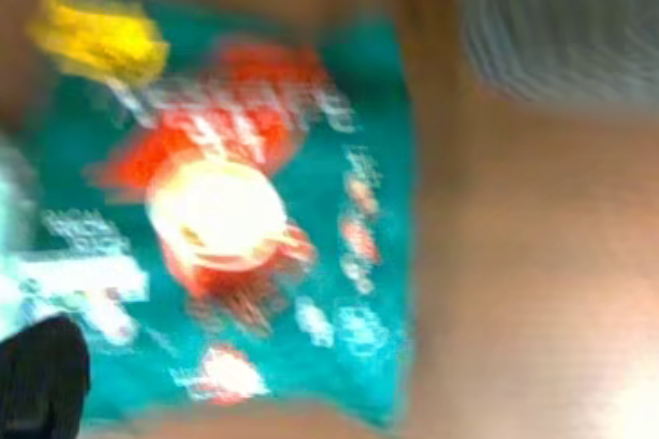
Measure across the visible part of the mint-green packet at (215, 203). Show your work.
Actual span ≈ 22.0 cm
Opposite edges: (210, 403), (220, 13)
Span in pixels = √((220 − 210)² + (403 − 13)²) = 390 px
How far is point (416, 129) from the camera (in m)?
0.390
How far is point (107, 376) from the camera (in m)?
0.295
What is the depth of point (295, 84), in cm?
32.7
